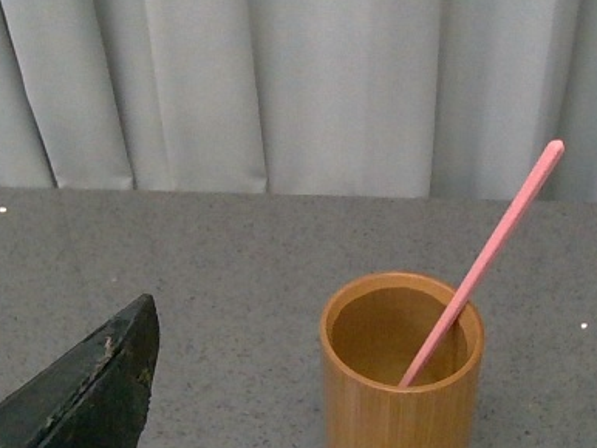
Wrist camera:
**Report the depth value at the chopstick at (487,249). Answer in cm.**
That's 30.0 cm.

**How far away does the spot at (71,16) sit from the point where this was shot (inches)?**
Close to 21.6 in.

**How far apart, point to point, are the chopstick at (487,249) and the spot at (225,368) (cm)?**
I get 23.5 cm.

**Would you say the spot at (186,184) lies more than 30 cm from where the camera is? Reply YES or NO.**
YES

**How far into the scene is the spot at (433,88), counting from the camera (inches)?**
22.7 in, roughly.

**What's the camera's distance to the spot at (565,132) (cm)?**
Close to 62.8 cm.

